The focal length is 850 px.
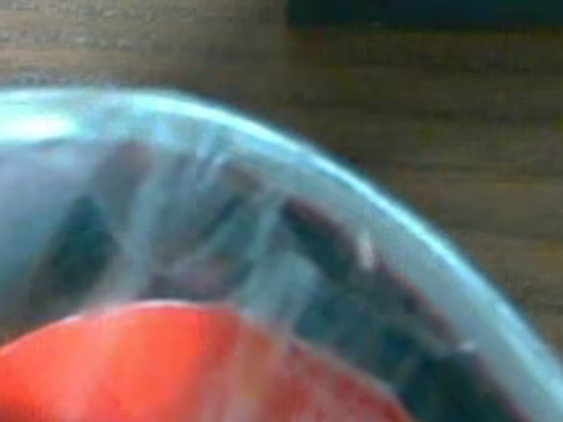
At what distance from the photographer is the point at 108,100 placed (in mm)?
135

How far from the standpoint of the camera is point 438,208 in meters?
0.14

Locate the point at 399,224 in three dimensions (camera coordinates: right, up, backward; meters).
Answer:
(0.017, -0.002, -0.133)

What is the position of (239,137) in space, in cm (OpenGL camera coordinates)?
(-0.7, 1.2, -13.4)

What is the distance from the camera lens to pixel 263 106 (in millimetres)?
136

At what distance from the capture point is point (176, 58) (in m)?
0.14

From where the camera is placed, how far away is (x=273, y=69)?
0.14m

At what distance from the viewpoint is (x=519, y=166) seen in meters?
0.14

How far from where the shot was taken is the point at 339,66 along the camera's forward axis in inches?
5.37

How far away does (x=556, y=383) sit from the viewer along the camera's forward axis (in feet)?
0.42

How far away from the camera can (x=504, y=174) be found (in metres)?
0.14

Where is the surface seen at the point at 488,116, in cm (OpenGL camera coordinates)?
(3.2, 1.5, -13.7)

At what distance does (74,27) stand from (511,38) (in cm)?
7.1
